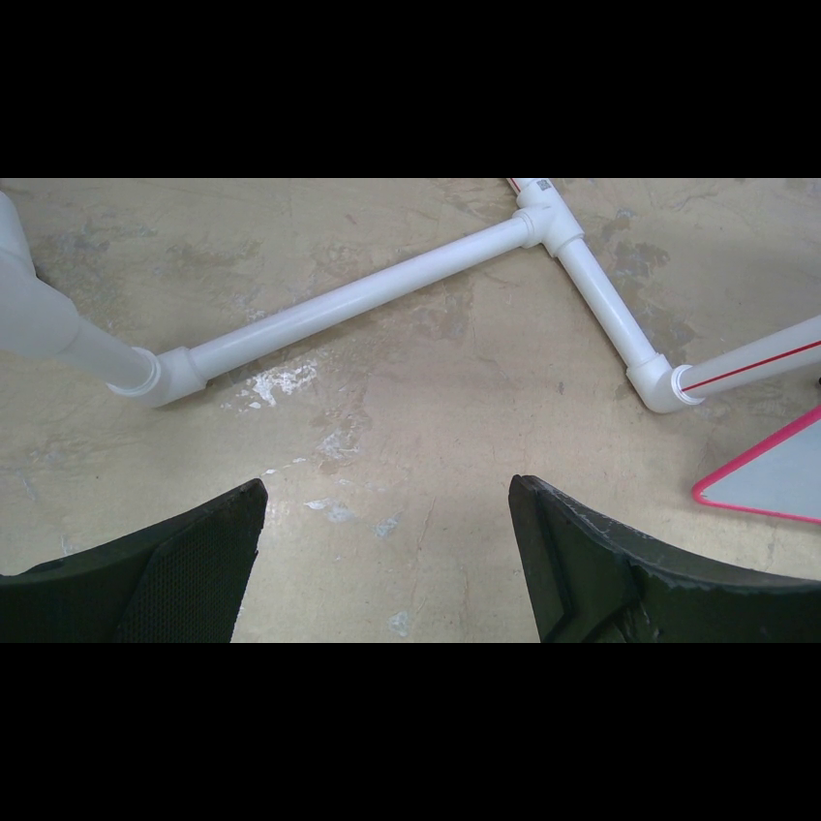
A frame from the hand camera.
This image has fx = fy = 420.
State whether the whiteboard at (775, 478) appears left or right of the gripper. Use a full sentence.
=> Relative to the end effector, the whiteboard at (775, 478) falls on the right.
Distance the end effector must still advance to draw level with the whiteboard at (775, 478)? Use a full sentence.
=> Along where the gripper points, the separation between its tips and the whiteboard at (775, 478) is 3.4 in.
